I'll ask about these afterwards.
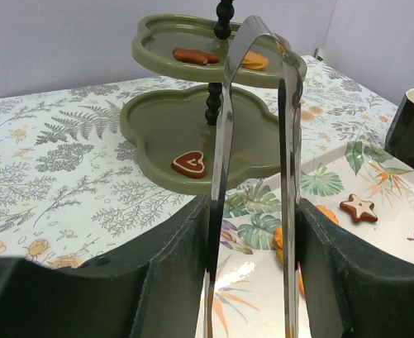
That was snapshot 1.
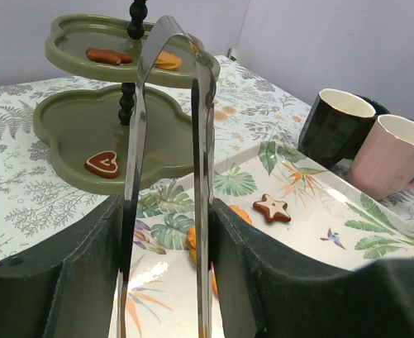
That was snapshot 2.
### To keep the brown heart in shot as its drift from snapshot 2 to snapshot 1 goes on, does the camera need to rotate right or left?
right

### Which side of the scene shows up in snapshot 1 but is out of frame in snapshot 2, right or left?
left

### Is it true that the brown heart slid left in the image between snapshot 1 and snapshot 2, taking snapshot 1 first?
yes

